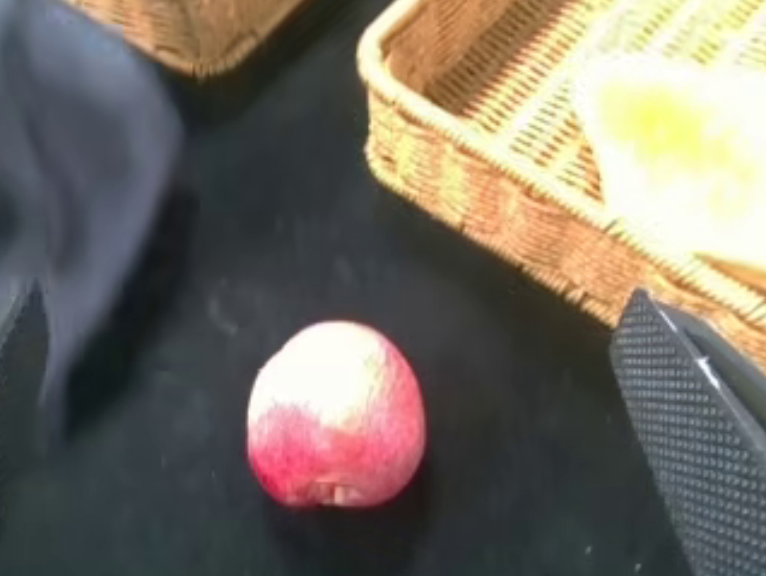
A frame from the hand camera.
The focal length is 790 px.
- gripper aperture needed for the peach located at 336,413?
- Close to 0.066 metres.
